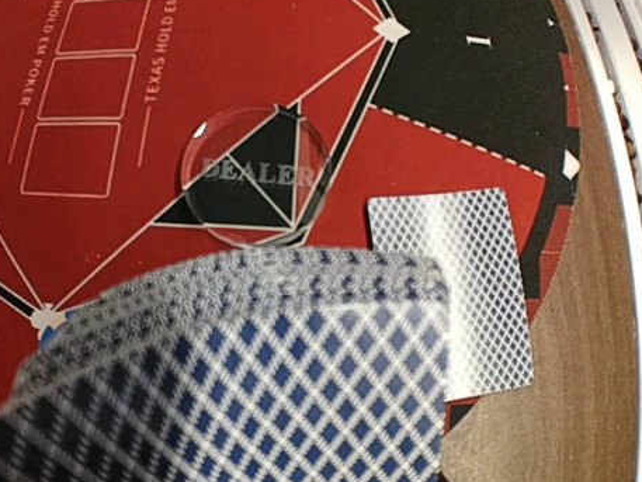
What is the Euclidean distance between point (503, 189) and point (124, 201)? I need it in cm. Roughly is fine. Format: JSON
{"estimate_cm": 16}
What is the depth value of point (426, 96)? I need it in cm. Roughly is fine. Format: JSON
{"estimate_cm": 21}
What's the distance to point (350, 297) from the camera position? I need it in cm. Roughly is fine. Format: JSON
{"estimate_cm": 6}
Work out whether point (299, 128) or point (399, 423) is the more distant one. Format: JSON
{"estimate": "point (299, 128)"}
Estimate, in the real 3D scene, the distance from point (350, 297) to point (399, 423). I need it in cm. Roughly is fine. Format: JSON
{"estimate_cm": 2}
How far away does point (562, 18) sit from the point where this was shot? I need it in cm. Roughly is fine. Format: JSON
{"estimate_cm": 23}
